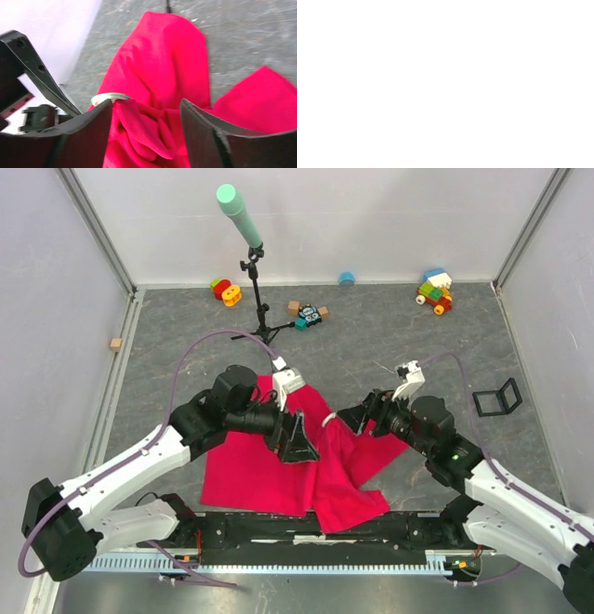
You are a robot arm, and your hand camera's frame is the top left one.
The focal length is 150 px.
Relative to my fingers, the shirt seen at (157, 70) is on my right.
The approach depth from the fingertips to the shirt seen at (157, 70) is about 163 millimetres.
